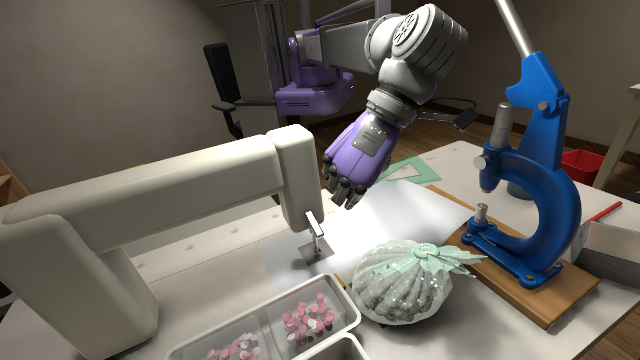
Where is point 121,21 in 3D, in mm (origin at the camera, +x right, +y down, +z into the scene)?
(-1592, -1271, 2137)

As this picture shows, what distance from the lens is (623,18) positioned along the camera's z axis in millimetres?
1774

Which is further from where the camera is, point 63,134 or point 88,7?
point 63,134

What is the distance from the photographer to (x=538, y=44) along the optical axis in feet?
7.343

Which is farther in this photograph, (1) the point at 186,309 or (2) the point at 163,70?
(2) the point at 163,70

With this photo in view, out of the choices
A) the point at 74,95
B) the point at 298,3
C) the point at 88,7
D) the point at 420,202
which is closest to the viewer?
the point at 420,202

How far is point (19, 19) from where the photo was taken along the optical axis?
6.252 ft

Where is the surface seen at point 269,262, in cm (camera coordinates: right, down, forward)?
(-10.1, 16.4, 53.1)

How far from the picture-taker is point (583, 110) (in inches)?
82.97

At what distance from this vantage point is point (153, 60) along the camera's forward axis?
2330mm

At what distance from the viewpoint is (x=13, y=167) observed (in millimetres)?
2235

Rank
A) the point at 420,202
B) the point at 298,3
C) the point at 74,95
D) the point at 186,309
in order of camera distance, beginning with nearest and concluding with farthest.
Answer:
the point at 186,309 → the point at 420,202 → the point at 298,3 → the point at 74,95

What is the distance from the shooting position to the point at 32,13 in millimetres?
1920

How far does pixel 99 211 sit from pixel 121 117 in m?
2.666

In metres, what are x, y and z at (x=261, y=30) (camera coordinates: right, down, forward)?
(-0.198, -0.507, 0.904)

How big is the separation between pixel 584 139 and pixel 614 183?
1.757 feet

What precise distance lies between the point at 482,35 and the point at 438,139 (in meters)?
1.098

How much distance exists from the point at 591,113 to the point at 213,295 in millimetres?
2888

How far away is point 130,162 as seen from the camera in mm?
2590

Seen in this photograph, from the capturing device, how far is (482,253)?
1.524 feet

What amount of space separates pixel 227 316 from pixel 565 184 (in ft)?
1.724

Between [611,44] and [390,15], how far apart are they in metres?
2.531

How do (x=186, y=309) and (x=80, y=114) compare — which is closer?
(x=186, y=309)
